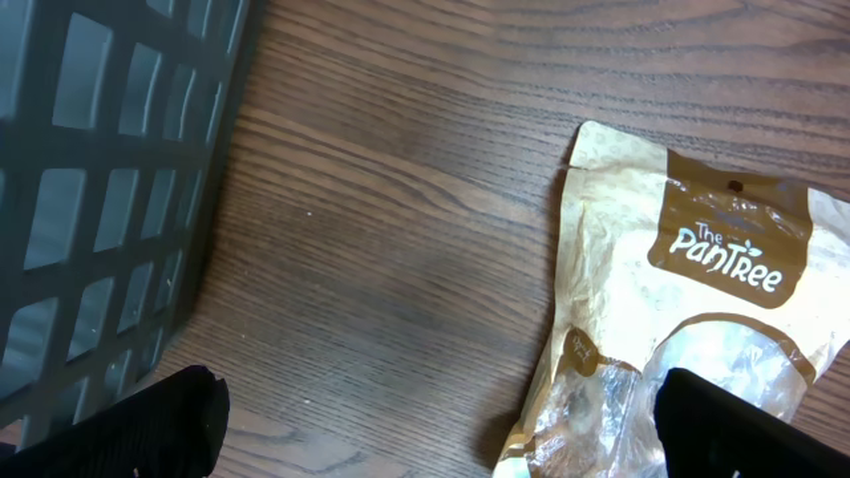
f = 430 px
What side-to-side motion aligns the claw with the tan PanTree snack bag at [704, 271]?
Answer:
right 0.127 m
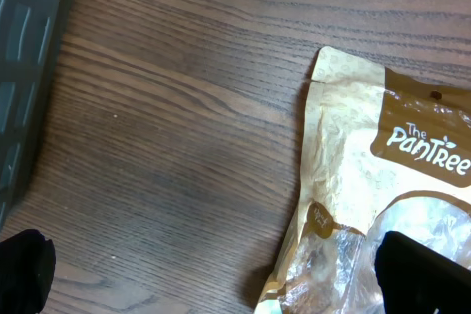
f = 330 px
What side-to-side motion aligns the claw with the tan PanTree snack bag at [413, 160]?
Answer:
right 0.127 m
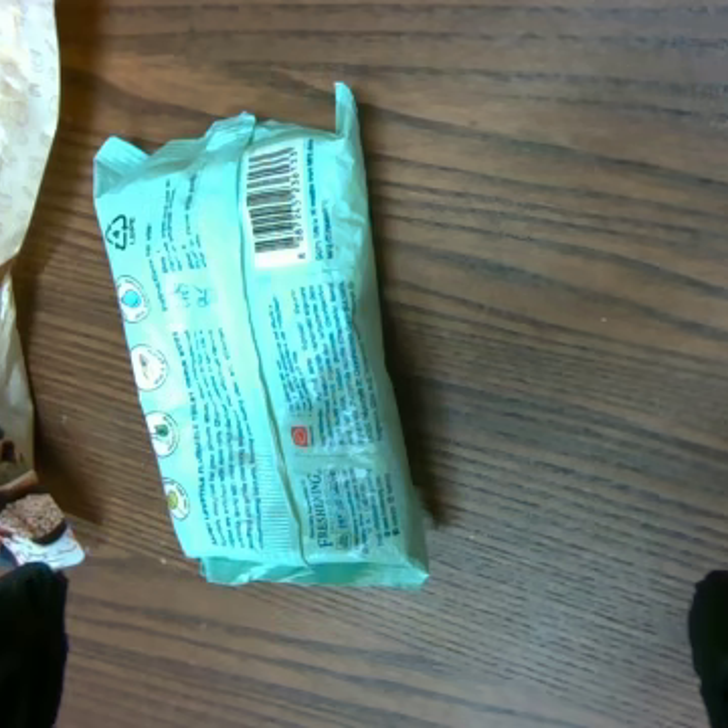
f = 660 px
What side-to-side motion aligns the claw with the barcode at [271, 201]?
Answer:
left 0.029 m
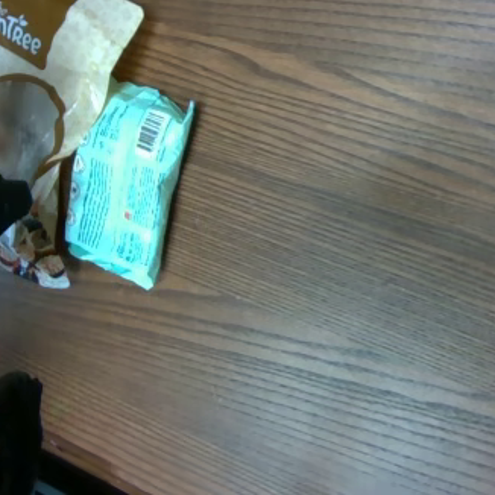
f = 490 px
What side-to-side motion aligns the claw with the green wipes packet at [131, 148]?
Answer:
left 0.108 m
